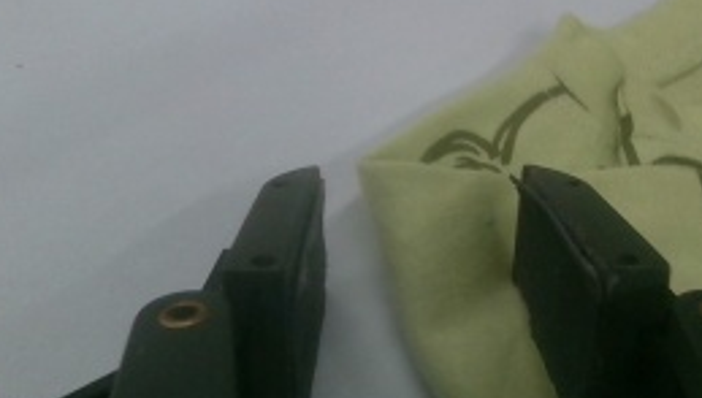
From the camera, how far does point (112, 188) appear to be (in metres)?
0.12

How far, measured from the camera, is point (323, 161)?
12.4 cm

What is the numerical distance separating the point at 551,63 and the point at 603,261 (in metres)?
0.07

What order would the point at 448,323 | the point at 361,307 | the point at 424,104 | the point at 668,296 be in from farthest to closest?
the point at 424,104 > the point at 361,307 > the point at 448,323 > the point at 668,296

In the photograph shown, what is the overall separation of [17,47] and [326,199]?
7.9cm

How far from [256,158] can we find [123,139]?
0.090 ft

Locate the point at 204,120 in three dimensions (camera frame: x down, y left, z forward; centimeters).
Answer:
(-1.7, 3.1, 12.6)

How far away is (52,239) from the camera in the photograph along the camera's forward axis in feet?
0.36

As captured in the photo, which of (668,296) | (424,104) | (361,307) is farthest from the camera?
(424,104)

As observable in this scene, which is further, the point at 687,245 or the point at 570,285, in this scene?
the point at 687,245

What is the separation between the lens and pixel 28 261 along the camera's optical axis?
0.11 m

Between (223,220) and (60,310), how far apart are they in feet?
0.10

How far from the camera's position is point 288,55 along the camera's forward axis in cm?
13.9

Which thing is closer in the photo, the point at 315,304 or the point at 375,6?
the point at 315,304

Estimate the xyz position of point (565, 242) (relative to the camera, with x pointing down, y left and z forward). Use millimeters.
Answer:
(5, -27, 73)

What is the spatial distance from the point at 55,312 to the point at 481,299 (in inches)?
2.80

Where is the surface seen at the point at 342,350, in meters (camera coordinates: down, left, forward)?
(0.026, 0.001, 0.103)

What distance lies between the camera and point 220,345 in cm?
6.4

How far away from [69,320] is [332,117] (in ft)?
0.21

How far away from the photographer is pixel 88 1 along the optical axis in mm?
142

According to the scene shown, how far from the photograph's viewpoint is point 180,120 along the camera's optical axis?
12.5 centimetres

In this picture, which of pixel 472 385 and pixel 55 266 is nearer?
pixel 472 385

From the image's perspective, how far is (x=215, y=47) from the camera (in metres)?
0.14
